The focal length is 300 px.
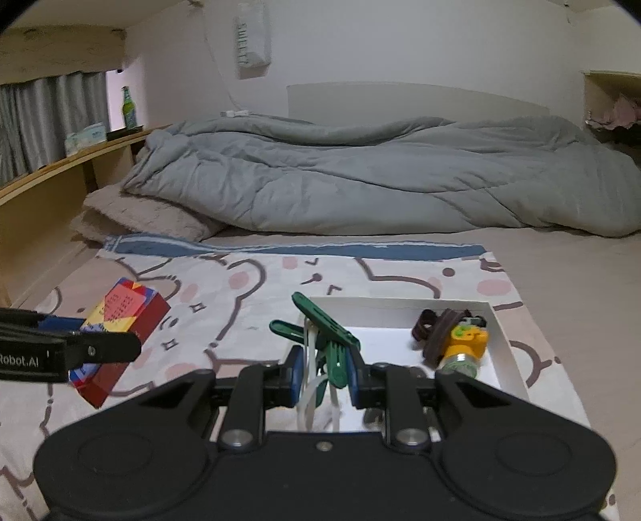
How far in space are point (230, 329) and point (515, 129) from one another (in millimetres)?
1099

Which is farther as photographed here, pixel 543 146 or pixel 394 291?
pixel 543 146

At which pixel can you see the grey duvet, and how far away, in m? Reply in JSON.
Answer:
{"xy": [361, 180], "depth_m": 0.734}

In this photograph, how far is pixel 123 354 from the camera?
0.123 metres

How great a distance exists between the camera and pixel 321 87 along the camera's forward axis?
102.3cm

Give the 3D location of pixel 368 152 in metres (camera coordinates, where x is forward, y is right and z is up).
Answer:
(0.804, 0.122, 0.364)

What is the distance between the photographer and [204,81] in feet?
3.406

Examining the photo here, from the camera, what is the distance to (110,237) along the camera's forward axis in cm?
68.9

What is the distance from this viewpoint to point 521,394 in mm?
254

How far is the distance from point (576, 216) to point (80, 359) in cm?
101.6

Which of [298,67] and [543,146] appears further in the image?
[298,67]

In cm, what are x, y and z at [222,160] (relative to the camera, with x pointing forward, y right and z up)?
(77.1, -29.9, 33.6)

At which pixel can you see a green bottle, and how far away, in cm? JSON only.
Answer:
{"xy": [127, 106], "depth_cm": 98.3}

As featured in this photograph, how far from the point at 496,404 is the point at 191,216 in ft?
2.698

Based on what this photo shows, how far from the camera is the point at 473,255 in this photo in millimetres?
586

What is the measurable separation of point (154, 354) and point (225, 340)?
12.1 centimetres

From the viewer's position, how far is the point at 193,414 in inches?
2.51

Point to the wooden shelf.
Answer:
(60, 168)

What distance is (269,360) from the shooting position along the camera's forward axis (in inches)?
15.13

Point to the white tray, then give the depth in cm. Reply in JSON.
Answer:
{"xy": [503, 341], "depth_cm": 32.2}

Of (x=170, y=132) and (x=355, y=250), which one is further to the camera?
(x=170, y=132)
